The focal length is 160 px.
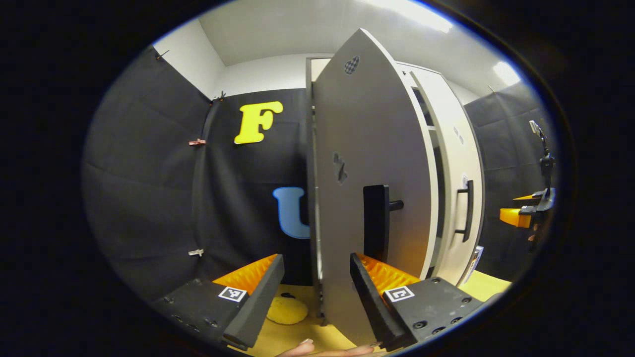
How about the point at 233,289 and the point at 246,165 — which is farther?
the point at 246,165

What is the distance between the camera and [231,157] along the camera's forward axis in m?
0.857

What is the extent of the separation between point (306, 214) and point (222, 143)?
0.729 metres

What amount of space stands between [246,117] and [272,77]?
19.27 inches

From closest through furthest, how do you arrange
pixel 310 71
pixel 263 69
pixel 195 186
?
pixel 310 71 < pixel 195 186 < pixel 263 69

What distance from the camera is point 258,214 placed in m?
0.860

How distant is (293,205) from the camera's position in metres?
0.899

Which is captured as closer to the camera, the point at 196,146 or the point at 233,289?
the point at 233,289

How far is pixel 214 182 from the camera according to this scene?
80.8 cm

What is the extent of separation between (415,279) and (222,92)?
1425 millimetres

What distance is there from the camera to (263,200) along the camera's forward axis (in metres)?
0.877

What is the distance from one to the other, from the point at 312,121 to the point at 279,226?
710 mm

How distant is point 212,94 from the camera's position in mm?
913

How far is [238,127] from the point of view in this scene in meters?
0.889

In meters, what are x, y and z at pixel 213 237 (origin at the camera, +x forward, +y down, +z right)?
(0.750, 0.384, -0.622)

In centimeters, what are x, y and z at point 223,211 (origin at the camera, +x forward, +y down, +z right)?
(80.3, 20.7, -54.5)

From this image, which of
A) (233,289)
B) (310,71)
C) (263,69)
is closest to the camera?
(233,289)

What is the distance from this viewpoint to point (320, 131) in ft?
1.186

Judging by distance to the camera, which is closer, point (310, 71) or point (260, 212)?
point (310, 71)

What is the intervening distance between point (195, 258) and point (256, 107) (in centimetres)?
117.2

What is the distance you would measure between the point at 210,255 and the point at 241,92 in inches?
51.24

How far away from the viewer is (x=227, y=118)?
87.9cm

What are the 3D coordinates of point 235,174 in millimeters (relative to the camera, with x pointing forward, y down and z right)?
(856, -41, -480)
